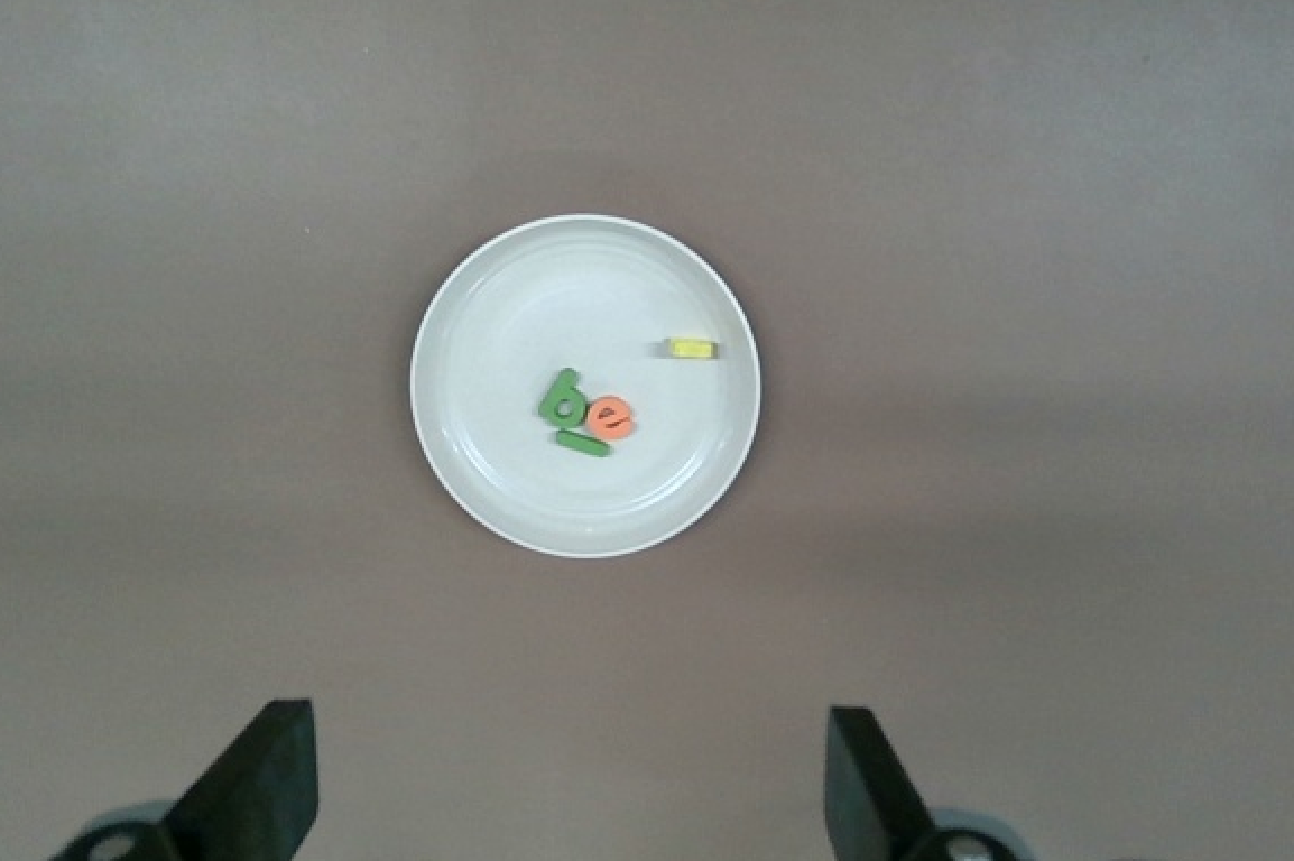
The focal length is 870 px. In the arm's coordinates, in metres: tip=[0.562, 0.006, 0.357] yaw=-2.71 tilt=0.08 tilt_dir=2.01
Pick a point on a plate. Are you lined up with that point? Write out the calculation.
Plate: pixel (588, 294)
Going straight down, the gripper lands at: (610, 396)
Gap right in the picture ≈ -0.012 m
Gap up in the picture ≈ 0.060 m
Picture right, in the arm's axes = (cos(yaw), sin(yaw)) = (cos(-2.71), sin(-2.71)) = (-0.908, -0.418)
Picture up, in the arm's axes = (-sin(yaw), cos(yaw)) = (0.418, -0.908)
Move = gap right * picture right + gap up * picture up = -0.012 * (-0.908, -0.418) + 0.060 * (0.418, -0.908) = (0.036, -0.049) m
Target = tip + move = (0.562, 0.006) + (0.036, -0.049) = (0.598, -0.043) m
Distance to move = sqrt(0.036^2 + (-0.049)^2) = 0.061 m
Lined up (within 0.02 m)? 0.061 >= 0.02, so no
